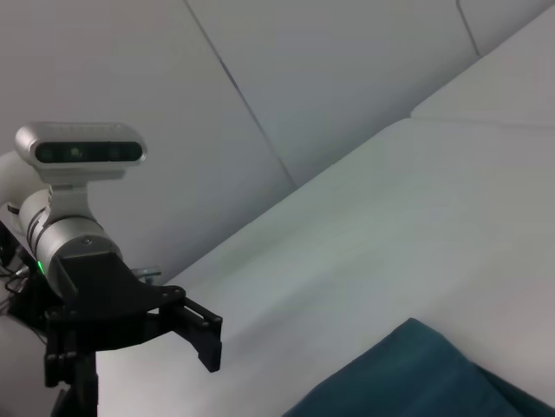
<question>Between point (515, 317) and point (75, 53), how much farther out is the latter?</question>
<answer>35.5 centimetres</answer>
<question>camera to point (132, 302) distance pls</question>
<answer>35.8 centimetres</answer>
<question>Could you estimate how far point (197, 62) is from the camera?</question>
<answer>82.3 centimetres</answer>
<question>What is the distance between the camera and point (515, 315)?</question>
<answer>39.1 centimetres</answer>
